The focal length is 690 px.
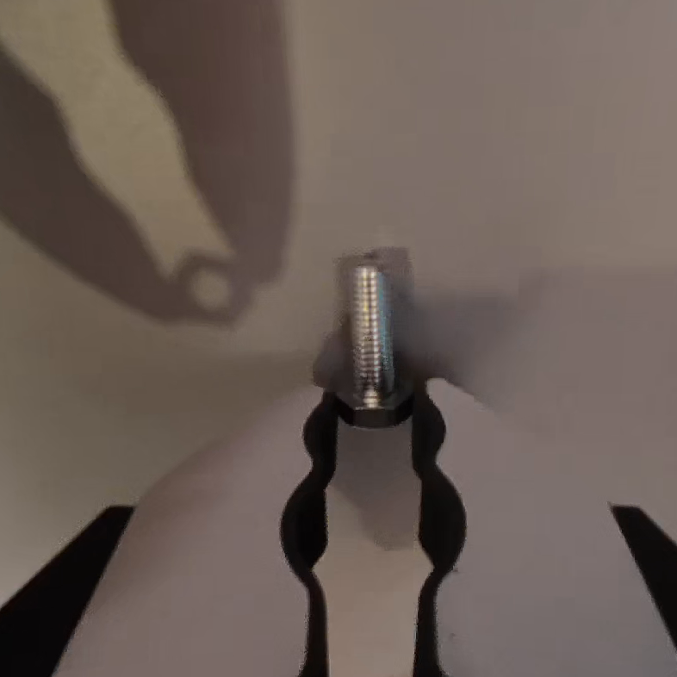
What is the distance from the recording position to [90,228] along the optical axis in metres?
0.139

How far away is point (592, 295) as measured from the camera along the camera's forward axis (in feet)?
0.427

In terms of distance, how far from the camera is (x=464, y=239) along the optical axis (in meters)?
0.130

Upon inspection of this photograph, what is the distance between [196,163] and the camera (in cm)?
13.1

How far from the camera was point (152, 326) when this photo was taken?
14.7 cm

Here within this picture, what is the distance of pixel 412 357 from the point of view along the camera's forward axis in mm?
141

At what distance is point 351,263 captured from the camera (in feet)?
0.442

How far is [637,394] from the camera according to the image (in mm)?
137

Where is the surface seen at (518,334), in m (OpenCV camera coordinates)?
(0.036, 0.000, 0.136)

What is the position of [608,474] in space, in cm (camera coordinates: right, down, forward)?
(6.0, 3.0, 14.6)

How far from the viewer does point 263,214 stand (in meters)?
0.133
